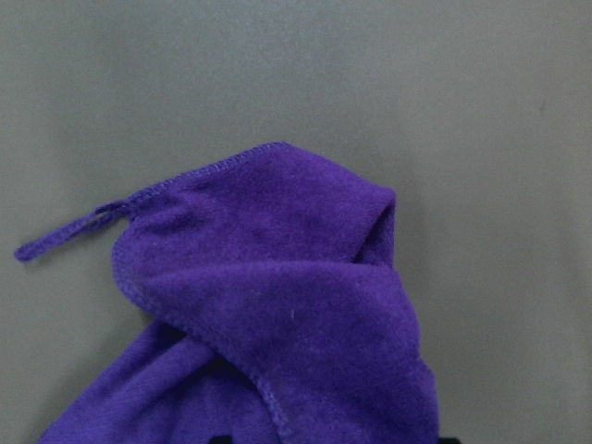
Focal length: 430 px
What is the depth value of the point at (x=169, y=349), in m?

0.165 m

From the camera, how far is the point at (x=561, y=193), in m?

0.194 m

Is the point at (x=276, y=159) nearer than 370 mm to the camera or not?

Yep

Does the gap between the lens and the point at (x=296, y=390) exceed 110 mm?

Yep

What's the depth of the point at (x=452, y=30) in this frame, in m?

0.192 m

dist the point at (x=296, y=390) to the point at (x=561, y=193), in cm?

14.7 cm

